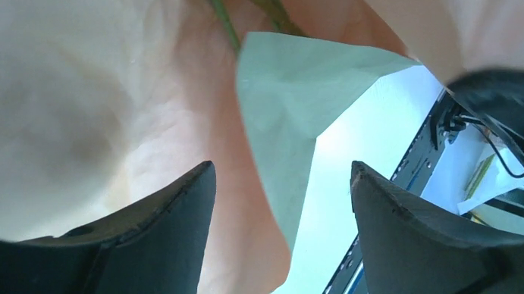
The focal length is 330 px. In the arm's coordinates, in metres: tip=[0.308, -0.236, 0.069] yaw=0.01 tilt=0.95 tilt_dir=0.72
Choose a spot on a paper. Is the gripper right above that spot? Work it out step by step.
Paper: at (282, 102)
Going straight down, the gripper lands at: (206, 137)
Gap right in the picture ≈ 0.060 m
Gap up in the picture ≈ 0.009 m
Picture right, in the arm's axes = (cos(yaw), sin(yaw)) = (cos(0.01), sin(0.01)) = (1.000, 0.010)
Picture up, in the arm's axes = (-sin(yaw), cos(yaw)) = (-0.010, 1.000)
Move = gap right · picture right + gap up · picture up = 0.060 · (1.000, 0.010) + 0.009 · (-0.010, 1.000) = (0.060, 0.010) m
New position = tip + move = (0.308, -0.236) + (0.060, 0.010) = (0.368, -0.226) m
Distance to move = √(0.060² + 0.010²) = 0.061 m
Lined up (within 0.02 m)? 0.061 ≥ 0.02, so no
